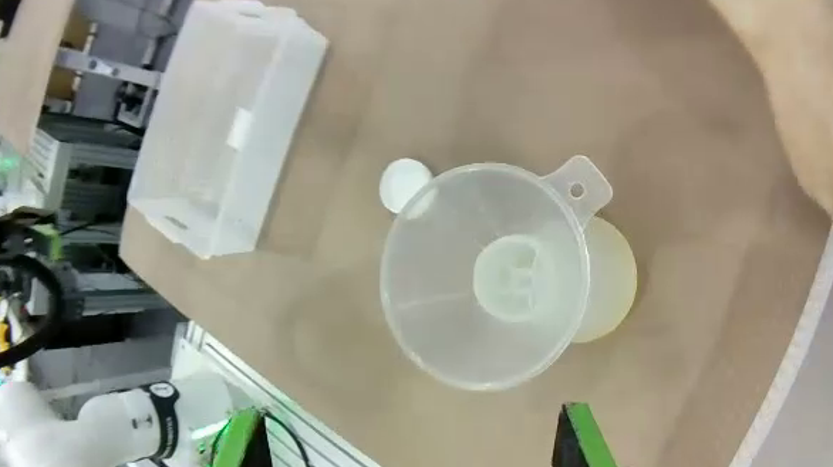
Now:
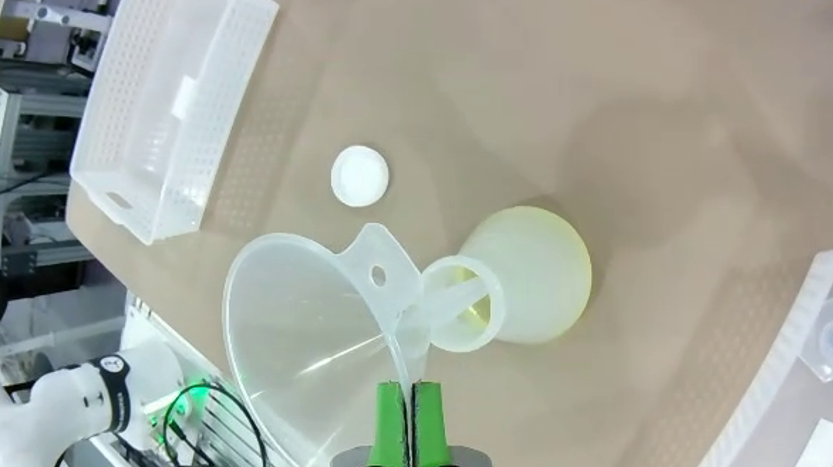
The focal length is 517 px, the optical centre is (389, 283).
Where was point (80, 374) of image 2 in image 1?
[129, 396]
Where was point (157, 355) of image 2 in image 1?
[207, 385]
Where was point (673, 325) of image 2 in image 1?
[707, 303]
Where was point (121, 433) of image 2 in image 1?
[167, 460]
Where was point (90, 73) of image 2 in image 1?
[136, 128]
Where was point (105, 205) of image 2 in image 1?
[163, 226]
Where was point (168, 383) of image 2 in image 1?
[217, 412]
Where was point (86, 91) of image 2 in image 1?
[133, 142]
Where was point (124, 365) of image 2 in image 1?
[174, 391]
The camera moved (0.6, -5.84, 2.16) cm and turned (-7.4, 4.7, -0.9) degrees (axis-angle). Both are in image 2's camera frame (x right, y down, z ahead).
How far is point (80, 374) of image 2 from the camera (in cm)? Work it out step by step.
In image 1: (129, 396)
Lens distortion: too large to triangulate
Depth by eye ≈ 65.3 cm
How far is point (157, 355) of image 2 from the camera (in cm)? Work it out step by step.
In image 1: (207, 385)
Lens distortion: too large to triangulate
Depth by eye ≈ 77.2 cm
